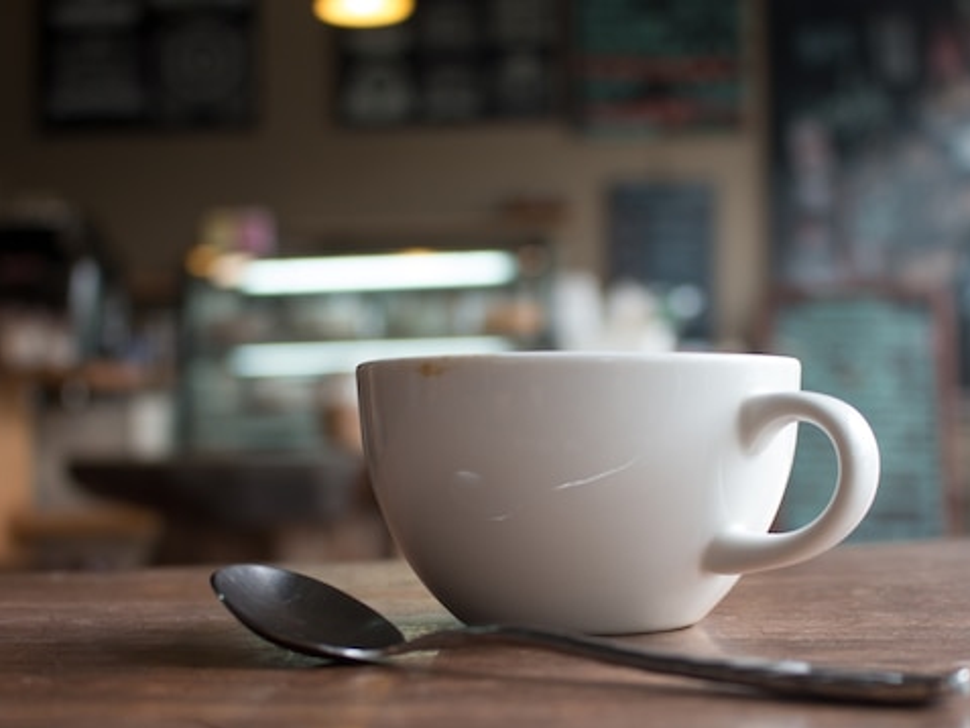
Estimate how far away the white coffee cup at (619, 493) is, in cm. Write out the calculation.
Edge pixels: (371, 483), (879, 483)
Physical size ≈ 17.8 cm
Size in pixels = 879 - 371 = 508 px
Focal length ≈ 1350 px
Depth = focal length · physical size / size in pixels = 1350 · 17.8 / 508 = 47.3 cm
